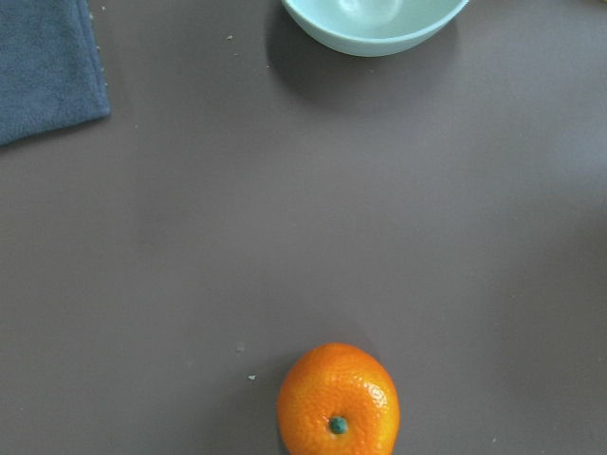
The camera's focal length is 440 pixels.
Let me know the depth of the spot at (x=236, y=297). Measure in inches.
It's about 11.7 in away.
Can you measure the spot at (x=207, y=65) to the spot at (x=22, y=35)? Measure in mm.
Somewhere around 134 mm.
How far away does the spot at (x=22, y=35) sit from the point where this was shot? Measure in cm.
Around 31.2 cm.
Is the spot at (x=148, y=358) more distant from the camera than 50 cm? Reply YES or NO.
NO
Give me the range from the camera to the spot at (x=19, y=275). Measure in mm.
Looks like 304 mm.
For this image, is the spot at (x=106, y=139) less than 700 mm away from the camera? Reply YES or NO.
YES
